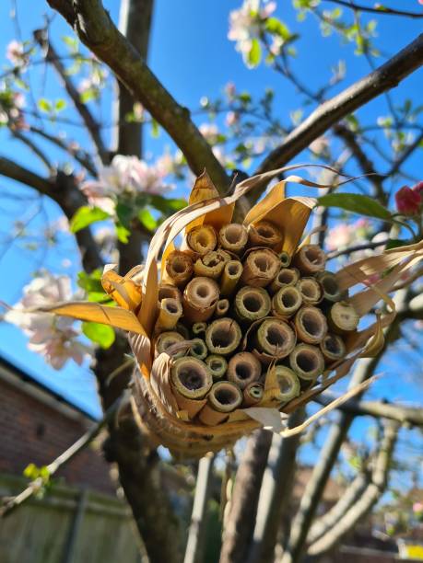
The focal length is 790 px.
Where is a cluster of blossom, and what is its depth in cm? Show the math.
Position in the image: (47, 325)
Edges: (33, 279), (64, 362)
Size in pixels = √((64 - 33)² + (362 - 279)²) = 89 px
True size ≈ 6.5 cm
Distance from the camera = focal length · true size / size in pixels = 790 · 6.5 / 89 = 57.7 cm
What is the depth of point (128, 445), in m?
0.706
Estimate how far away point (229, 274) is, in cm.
39.3
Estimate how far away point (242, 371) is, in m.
0.388
